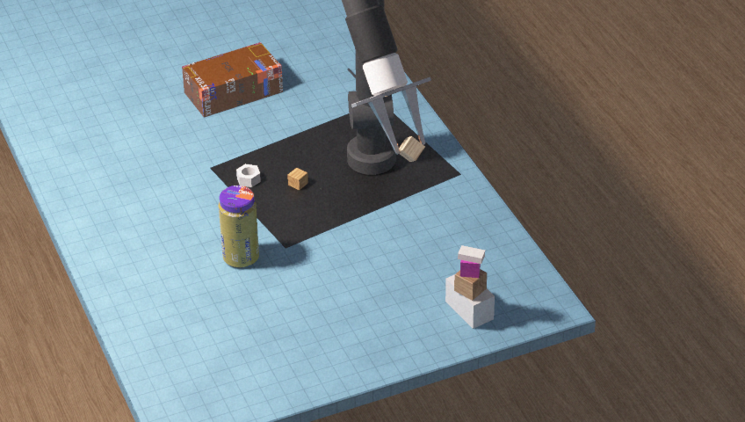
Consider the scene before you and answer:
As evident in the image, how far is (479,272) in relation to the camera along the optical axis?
3.074m

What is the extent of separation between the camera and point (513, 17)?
18.094ft

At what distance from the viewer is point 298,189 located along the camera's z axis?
133.74 inches

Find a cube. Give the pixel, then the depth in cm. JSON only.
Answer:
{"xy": [298, 178], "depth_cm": 338.2}

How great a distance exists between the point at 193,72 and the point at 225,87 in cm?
7.2

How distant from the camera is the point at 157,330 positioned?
3119 mm

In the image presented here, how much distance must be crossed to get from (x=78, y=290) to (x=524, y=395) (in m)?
1.433

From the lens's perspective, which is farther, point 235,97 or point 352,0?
point 235,97

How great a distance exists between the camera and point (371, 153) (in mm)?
3417

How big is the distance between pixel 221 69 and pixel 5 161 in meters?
1.596

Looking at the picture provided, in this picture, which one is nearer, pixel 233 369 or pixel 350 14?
pixel 350 14

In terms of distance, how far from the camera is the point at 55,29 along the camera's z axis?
3.806m

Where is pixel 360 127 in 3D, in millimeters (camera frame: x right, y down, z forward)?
(-21, -149, 3377)

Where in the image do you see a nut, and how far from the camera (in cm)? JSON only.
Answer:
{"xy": [248, 175], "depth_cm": 343.1}

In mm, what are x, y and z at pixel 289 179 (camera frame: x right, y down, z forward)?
(-150, -56, 3398)

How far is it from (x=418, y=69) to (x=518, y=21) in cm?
37.8

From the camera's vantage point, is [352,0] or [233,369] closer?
[352,0]

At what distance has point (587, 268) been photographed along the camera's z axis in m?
4.654

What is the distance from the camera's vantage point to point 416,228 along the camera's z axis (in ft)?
10.869
